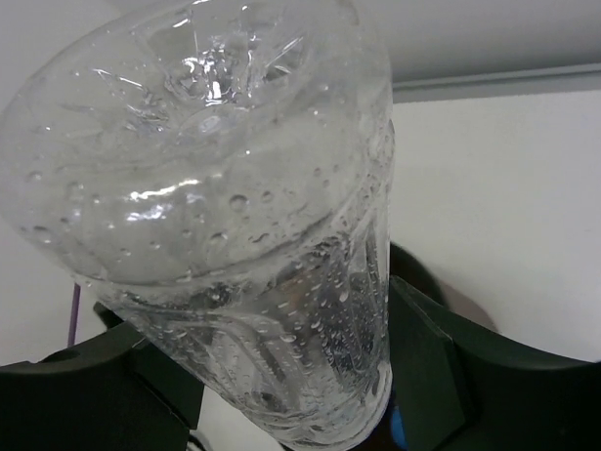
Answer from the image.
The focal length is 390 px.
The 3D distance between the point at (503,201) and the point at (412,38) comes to 272 mm.
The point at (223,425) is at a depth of 679 mm.
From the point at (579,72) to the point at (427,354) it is 552 mm.
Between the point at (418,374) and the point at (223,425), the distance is 681 mm.
